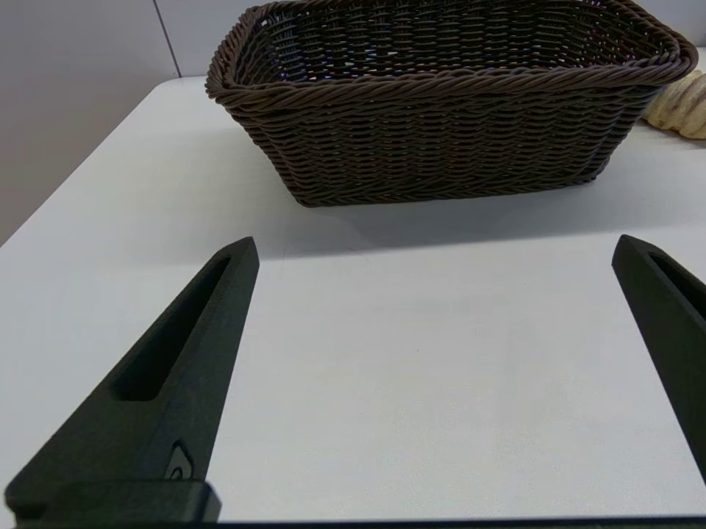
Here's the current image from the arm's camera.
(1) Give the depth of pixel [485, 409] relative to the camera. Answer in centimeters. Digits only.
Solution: 21.5
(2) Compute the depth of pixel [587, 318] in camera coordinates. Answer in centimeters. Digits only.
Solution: 24.7
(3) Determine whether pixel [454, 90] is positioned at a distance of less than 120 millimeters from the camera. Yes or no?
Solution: no
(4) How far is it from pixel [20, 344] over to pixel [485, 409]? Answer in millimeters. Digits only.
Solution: 262
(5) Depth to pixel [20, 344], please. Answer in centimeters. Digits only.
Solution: 29.0
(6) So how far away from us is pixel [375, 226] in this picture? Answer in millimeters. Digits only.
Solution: 335
